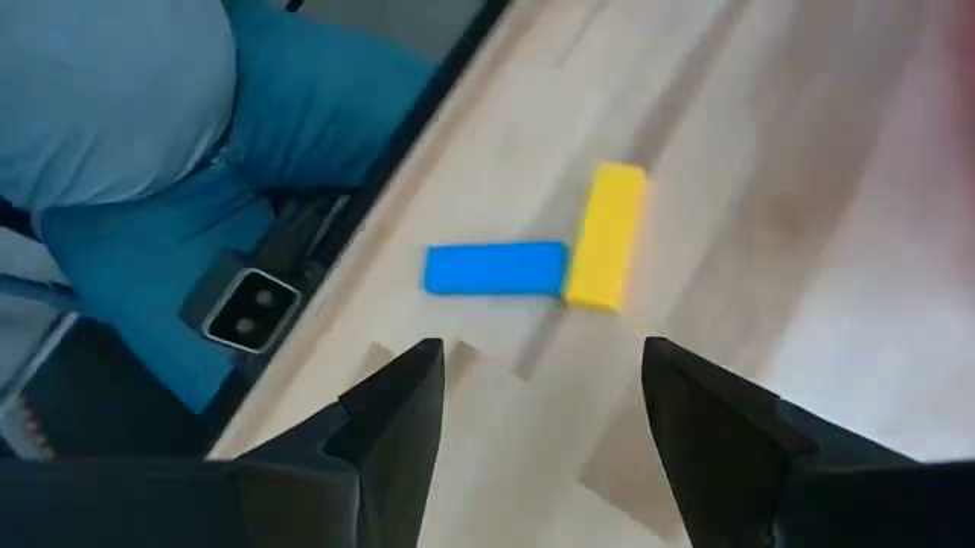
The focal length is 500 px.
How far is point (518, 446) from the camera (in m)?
0.235
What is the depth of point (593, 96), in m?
0.291
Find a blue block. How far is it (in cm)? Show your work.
Pixel: (495, 270)
Edge pixels: (424, 266), (566, 269)
Apparent size = √((566 − 424)² + (269 − 266)²) = 142 px
Actual size ≈ 7.5 cm
Depth = focal length × actual size / apparent size = 500 × 7.5 / 142 = 26.4 cm
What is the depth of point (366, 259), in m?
0.299
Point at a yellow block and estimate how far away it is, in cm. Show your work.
Pixel: (608, 235)
Edge pixels: (575, 230), (635, 242)
Apparent size = √((635 − 575)² + (242 − 230)²) = 61 px
Actual size ≈ 3.0 cm
Depth = focal length × actual size / apparent size = 500 × 3.0 / 61 = 24.6 cm
